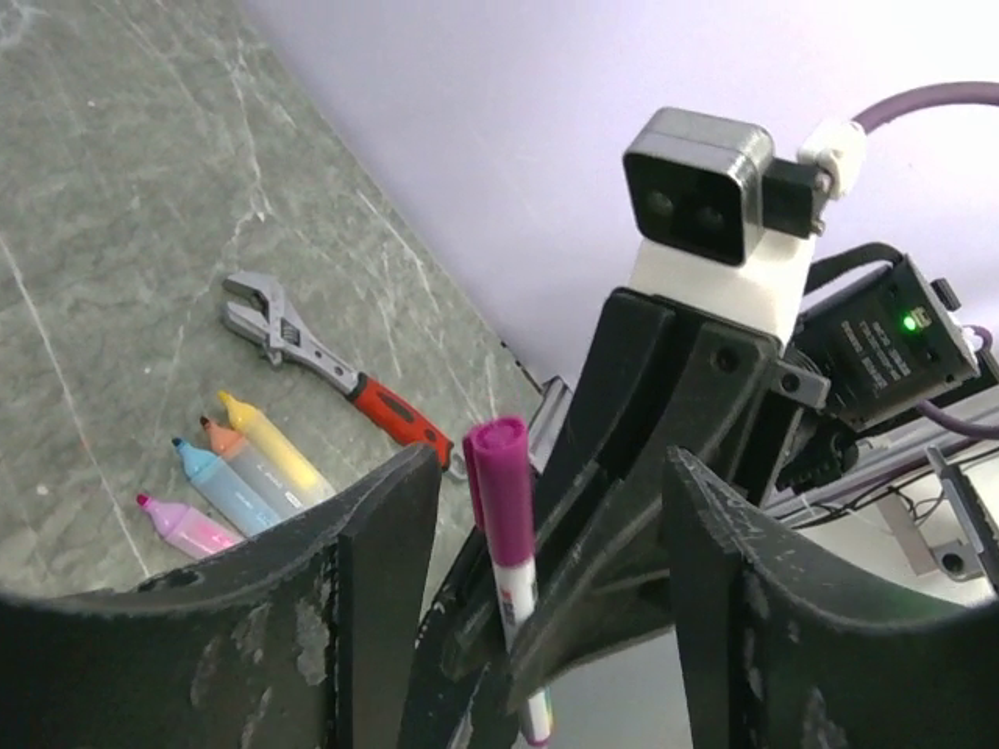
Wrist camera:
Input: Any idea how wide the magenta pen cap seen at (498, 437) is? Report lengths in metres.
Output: 0.011 m
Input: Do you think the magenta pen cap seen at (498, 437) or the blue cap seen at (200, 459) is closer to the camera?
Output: the magenta pen cap
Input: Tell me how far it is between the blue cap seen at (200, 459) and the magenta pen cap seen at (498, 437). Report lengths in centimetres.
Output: 34.0 cm
